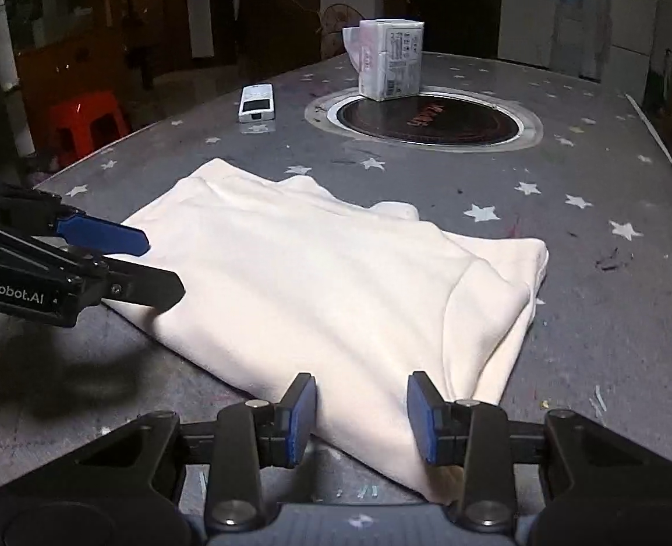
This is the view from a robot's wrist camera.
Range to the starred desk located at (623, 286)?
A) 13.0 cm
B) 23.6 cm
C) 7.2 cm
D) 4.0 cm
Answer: B
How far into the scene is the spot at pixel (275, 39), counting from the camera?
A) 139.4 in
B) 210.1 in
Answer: A
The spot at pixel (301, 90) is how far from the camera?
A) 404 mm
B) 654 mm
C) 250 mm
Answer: B
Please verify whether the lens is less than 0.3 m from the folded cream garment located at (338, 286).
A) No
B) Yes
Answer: B
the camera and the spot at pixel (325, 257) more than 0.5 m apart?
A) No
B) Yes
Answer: A
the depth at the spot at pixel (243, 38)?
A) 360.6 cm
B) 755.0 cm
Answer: A
